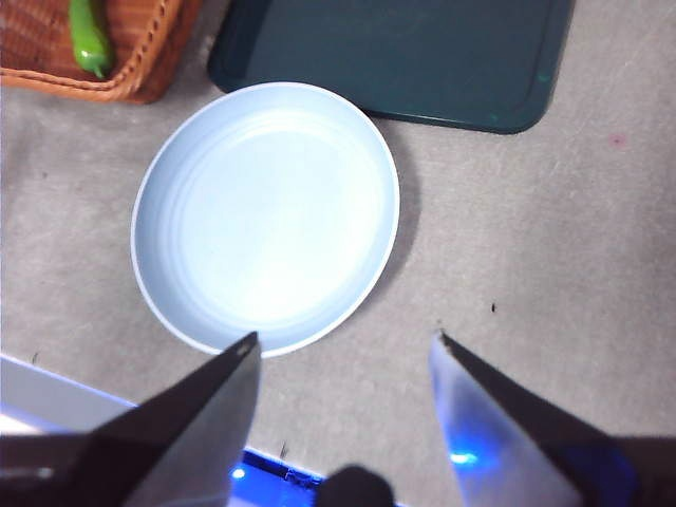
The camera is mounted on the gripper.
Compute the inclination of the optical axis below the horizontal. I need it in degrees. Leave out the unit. 69
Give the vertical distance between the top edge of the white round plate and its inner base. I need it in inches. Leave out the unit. 1
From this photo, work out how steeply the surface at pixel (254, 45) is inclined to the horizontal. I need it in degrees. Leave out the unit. 2
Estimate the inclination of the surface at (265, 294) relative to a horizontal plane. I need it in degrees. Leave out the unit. 1
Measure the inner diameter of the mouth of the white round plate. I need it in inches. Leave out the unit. 7
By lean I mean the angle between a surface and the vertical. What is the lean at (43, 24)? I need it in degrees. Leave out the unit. 21
